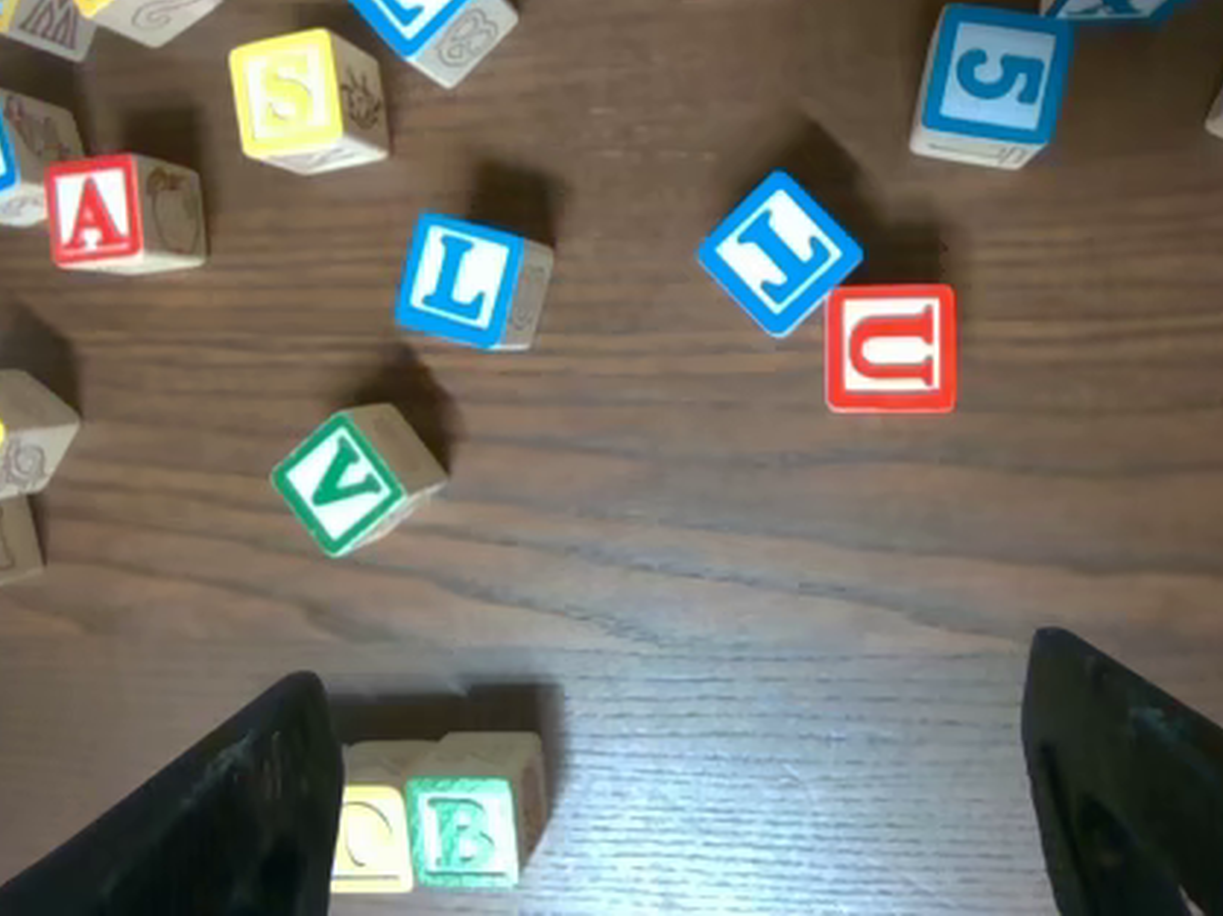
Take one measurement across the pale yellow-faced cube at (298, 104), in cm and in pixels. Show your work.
Real size ≈ 3.9 cm
Edge pixels: (237, 117), (381, 88)
Apparent size = sqrt((381 - 237)^2 + (117 - 88)^2) = 147 px
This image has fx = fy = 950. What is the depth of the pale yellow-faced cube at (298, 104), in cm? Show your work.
Distance = focal length * real size / apparent size = 950 * 3.9 / 147 = 25.2 cm
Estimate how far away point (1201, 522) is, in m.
0.245
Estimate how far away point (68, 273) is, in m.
0.301
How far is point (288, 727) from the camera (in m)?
0.083
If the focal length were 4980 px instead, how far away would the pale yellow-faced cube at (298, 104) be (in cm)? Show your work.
Distance = focal length * real size / apparent size = 4980 * 3.9 / 147 = 132.1 cm
